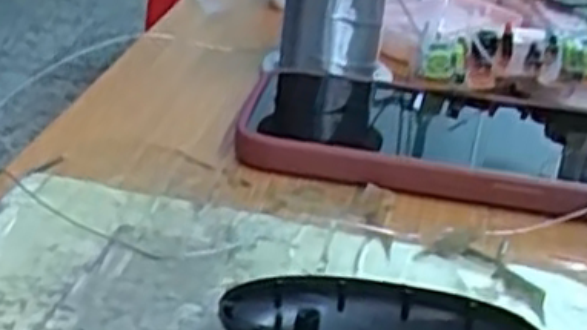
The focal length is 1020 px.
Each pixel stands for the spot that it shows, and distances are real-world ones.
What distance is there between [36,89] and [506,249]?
2.01 m

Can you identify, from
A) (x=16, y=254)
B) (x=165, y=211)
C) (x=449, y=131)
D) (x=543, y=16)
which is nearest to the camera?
(x=16, y=254)

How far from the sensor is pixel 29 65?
2.38m

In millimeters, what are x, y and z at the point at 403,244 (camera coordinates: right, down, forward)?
(38, 28, 354)

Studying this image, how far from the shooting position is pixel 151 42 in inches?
19.41

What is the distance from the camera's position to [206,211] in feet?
1.20

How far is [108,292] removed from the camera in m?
0.31

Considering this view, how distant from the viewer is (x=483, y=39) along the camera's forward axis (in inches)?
19.16

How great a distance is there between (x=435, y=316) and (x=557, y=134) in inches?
7.52

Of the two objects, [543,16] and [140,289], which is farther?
[543,16]

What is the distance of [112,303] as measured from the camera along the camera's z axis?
1.013 feet

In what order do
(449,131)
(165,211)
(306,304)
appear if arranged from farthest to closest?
1. (449,131)
2. (165,211)
3. (306,304)

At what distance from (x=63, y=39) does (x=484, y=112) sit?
2.19 m

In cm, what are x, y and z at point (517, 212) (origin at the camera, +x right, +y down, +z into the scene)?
(8.4, 1.8, 38.7)

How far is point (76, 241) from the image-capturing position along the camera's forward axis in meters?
0.34

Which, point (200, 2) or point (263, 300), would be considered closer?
point (263, 300)

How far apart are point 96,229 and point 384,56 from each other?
0.23 meters

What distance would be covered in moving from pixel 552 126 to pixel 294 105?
0.12m

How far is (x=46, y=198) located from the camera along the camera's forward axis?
0.36 meters

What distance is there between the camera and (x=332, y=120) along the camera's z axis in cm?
49.2

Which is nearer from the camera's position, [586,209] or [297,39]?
[586,209]

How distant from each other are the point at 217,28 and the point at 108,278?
0.29 metres

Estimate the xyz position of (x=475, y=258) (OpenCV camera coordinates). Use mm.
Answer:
(62, 32, 351)
